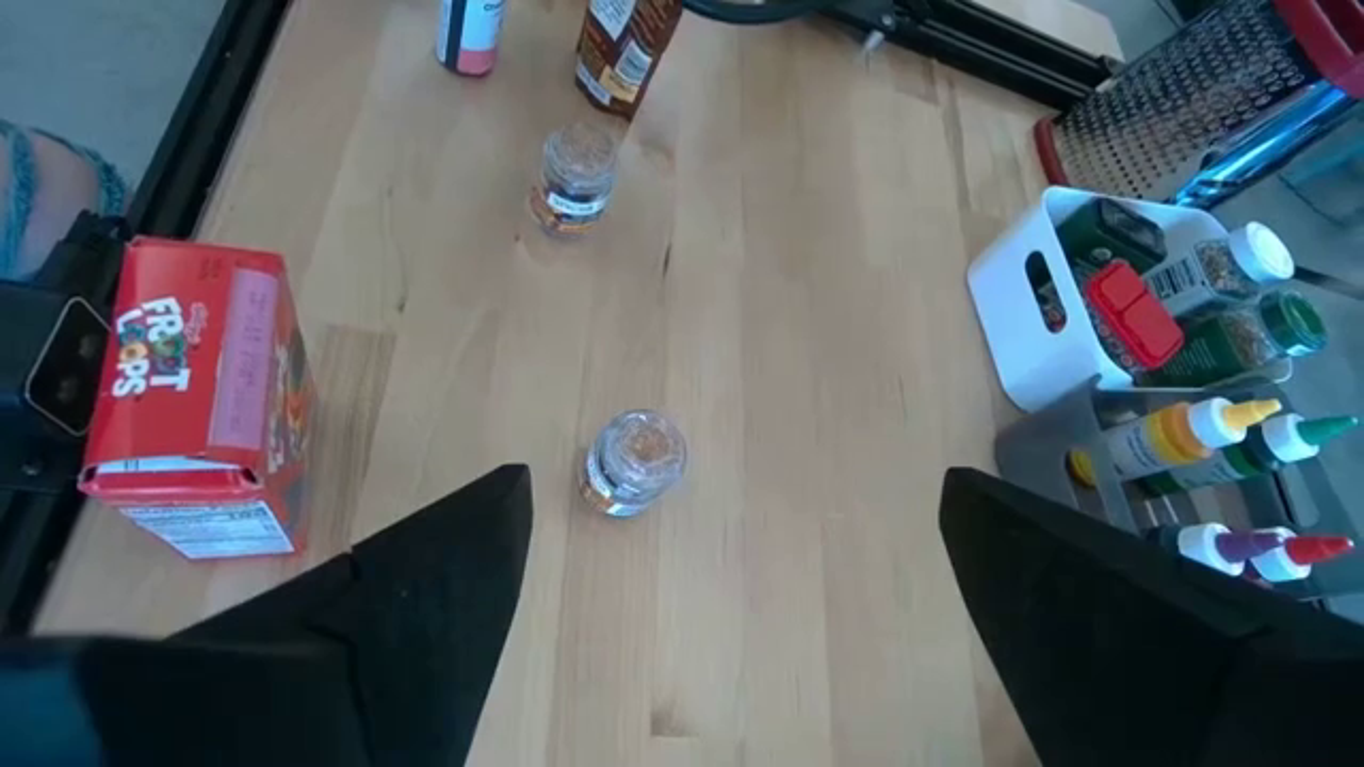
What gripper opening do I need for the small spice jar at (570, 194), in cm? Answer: Around 3.6 cm
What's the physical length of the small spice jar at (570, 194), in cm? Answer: Around 6.1 cm
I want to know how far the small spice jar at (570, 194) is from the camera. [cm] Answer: Around 36.2 cm
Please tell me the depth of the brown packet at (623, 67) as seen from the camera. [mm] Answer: Around 415 mm
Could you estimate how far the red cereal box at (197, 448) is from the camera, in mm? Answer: Around 179 mm
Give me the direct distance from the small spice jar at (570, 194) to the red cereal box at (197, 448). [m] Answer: Around 0.227 m
